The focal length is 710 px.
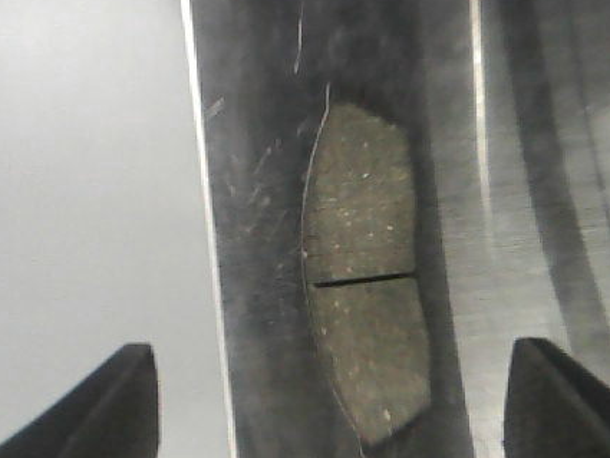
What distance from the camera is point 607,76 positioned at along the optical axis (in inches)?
8.63

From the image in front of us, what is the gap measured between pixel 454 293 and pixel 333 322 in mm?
38

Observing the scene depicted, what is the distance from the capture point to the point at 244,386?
223 millimetres

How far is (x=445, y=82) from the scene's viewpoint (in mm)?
221

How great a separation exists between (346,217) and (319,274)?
0.019 m

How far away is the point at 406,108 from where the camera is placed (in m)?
0.221

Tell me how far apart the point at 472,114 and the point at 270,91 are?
0.064 metres

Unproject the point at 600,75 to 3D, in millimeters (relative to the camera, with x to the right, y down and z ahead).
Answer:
(93, -48, 219)

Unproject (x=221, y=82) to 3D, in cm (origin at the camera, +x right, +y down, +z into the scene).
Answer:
(-2.6, -4.6, 22.3)

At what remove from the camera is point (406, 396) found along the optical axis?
21.2cm

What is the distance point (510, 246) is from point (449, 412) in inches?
2.14

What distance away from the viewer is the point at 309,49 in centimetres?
22.2

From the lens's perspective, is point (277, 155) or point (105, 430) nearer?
point (105, 430)

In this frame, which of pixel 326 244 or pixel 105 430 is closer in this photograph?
pixel 105 430

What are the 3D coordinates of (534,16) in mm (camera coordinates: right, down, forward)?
(72, -67, 220)

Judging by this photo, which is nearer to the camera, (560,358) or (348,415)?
(560,358)

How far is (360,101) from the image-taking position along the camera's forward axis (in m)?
0.221

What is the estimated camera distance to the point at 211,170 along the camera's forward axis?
22.3 centimetres

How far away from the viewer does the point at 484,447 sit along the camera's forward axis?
0.218 m

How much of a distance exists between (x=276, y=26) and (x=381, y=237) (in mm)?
74
